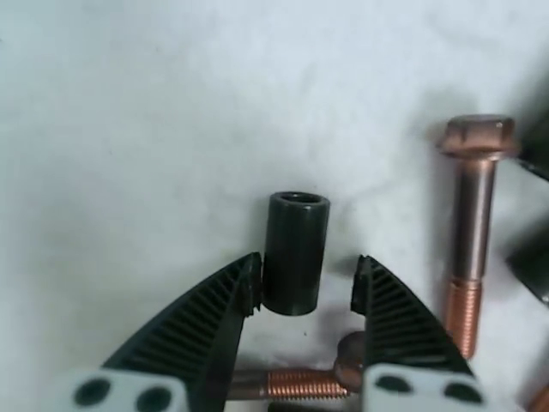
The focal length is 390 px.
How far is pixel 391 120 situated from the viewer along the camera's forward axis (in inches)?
4.86

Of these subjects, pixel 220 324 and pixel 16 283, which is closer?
pixel 220 324

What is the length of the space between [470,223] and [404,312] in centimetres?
3.9

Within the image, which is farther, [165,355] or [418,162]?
[418,162]

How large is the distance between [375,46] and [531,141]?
0.174 ft

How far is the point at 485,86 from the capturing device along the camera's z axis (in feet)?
0.39

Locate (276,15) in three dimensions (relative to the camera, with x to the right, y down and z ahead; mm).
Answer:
(-2, -60, 121)

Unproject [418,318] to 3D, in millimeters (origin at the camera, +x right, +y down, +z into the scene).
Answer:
(34, 28, 98)

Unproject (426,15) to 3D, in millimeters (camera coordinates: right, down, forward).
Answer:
(42, -56, 114)

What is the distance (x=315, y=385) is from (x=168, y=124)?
0.10 meters

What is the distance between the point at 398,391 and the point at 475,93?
91 millimetres

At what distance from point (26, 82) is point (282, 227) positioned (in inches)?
3.95

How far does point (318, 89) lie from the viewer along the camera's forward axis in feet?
0.40

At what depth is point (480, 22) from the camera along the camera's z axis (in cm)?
11.3

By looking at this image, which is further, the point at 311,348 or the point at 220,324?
the point at 311,348

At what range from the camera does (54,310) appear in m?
0.15

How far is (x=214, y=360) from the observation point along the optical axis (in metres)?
0.09

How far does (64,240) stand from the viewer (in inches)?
5.62

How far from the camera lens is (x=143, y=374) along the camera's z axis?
3.13 inches

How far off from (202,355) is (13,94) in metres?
0.11

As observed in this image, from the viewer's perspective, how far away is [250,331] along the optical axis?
0.14 m
